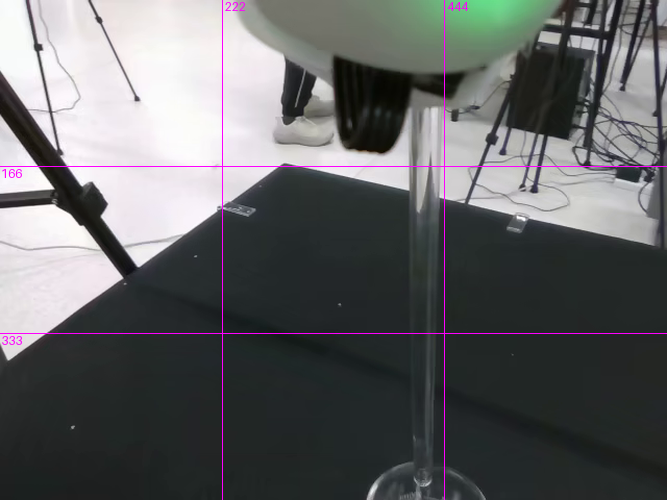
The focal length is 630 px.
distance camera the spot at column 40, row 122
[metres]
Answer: 3.07
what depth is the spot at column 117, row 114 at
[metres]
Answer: 3.18
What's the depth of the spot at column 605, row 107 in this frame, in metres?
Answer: 3.38
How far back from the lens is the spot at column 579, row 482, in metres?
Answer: 0.47
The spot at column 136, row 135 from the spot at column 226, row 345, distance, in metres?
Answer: 2.60
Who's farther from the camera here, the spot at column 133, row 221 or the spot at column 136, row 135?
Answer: spot at column 136, row 135
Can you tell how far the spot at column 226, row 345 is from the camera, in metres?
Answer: 0.59
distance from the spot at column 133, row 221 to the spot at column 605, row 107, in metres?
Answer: 2.48
